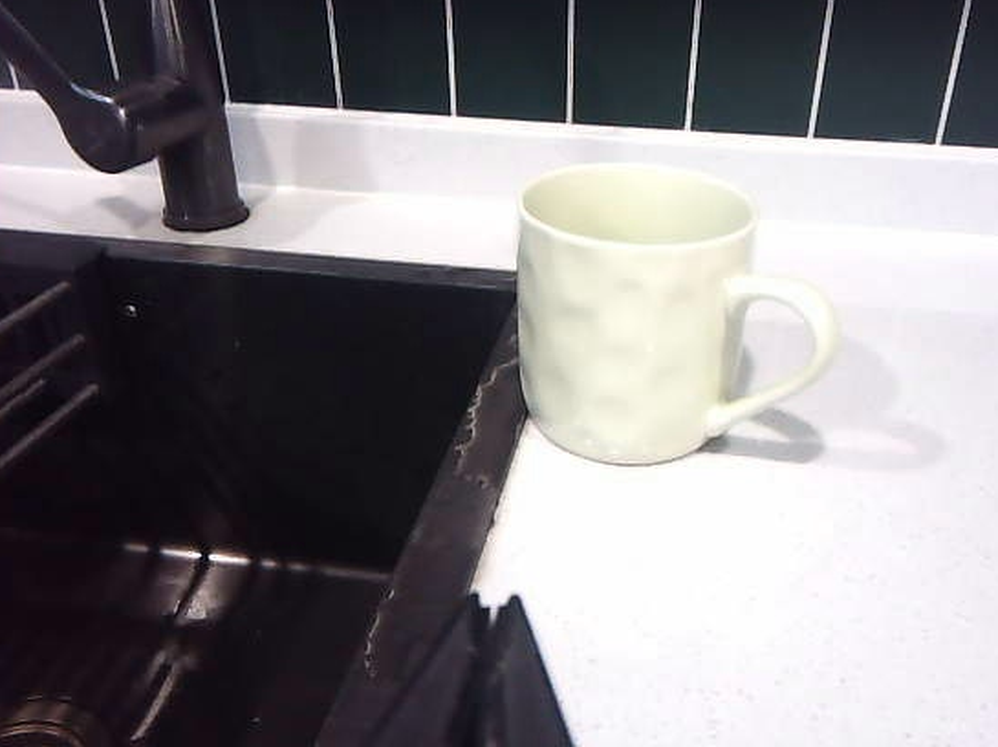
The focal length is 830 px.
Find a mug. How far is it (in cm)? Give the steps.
Pixel: (638, 317)
Edges: (519, 314), (834, 314)
Span in the image = 834 - 519 = 315 px
True span ≈ 11.1 cm
Distance = focal length * true span / span in the image = 830 * 11.1 / 315 = 29.2 cm
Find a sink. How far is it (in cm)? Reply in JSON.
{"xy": [260, 420], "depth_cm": 48.8}
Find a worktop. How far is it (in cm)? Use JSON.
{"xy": [936, 548], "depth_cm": 27.8}
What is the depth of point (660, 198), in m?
0.346
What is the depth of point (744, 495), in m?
0.300
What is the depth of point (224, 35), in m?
0.548
